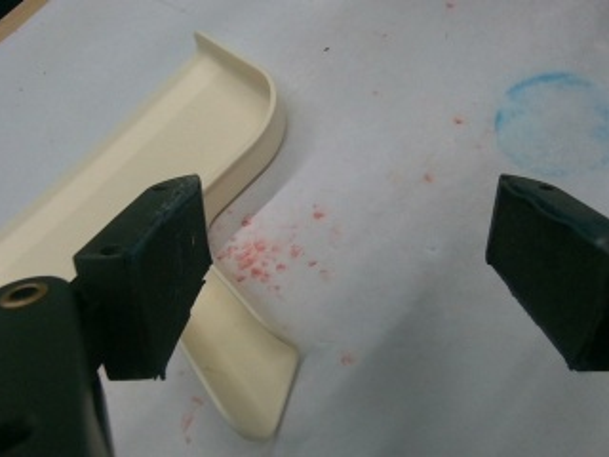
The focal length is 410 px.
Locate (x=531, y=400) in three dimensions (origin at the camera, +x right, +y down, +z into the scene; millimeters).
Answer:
(66, 50, 115)

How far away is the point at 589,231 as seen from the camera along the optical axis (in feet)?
0.24

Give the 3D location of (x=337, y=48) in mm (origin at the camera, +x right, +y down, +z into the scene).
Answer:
(17, -91, 208)

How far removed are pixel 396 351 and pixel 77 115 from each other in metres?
0.24

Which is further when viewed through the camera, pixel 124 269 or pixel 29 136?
pixel 29 136

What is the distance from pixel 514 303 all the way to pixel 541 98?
3.35 inches

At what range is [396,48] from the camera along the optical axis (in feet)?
0.64

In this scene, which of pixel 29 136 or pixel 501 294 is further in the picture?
pixel 29 136

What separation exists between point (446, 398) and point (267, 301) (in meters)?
0.07

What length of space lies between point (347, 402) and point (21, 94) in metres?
0.30

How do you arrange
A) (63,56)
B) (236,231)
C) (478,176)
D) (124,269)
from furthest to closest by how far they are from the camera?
1. (63,56)
2. (236,231)
3. (478,176)
4. (124,269)

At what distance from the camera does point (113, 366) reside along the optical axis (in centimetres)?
8.1

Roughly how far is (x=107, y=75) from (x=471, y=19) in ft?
0.71

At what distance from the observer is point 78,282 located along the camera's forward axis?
0.253ft

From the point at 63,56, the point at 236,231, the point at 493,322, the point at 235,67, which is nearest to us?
the point at 493,322

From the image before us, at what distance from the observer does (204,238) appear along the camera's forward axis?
0.11 m

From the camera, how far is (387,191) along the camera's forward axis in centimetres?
16.2

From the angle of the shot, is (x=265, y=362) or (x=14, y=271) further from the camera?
(x=14, y=271)

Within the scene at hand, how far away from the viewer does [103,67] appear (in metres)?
0.27

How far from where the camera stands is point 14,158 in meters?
0.26

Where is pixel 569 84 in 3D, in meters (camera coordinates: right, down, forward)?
(0.104, -0.057, 0.155)

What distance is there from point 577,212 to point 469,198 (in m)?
0.07

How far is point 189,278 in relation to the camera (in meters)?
0.10
